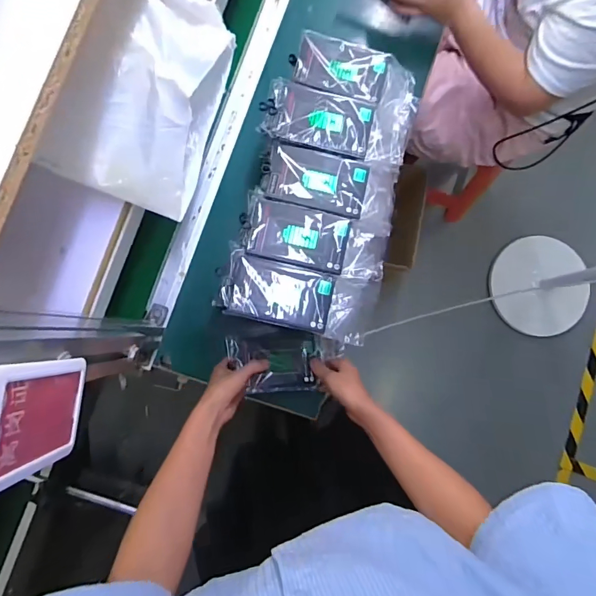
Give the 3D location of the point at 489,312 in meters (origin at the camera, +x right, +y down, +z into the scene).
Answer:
(0.680, 0.050, 1.473)

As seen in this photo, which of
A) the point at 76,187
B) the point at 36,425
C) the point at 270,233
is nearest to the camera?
the point at 36,425

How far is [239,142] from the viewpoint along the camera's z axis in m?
0.758

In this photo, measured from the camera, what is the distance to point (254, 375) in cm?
64.7

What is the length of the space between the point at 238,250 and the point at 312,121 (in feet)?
0.683

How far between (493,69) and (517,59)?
4.0 cm

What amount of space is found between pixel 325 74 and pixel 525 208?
5.409 ft

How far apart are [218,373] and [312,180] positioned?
321 mm

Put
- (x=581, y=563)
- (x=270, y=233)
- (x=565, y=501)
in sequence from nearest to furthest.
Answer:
(x=581, y=563) → (x=565, y=501) → (x=270, y=233)

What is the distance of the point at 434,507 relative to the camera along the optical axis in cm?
50.4

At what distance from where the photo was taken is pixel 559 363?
1421mm

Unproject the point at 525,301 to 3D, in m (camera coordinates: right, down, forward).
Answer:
(0.775, 0.014, 1.415)

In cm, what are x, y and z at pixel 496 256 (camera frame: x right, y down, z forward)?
(69.8, -14.6, 146.3)

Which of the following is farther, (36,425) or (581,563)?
(581,563)

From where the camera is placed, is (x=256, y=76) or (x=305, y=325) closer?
(x=305, y=325)

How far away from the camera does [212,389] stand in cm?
61.2

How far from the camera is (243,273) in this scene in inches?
22.18

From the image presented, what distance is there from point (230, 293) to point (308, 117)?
0.878 ft

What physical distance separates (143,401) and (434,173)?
1.212 metres

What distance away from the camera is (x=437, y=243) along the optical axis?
147.8 centimetres

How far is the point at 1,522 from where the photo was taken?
1.946 ft

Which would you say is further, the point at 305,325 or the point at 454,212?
the point at 454,212

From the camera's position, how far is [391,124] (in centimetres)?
62.7
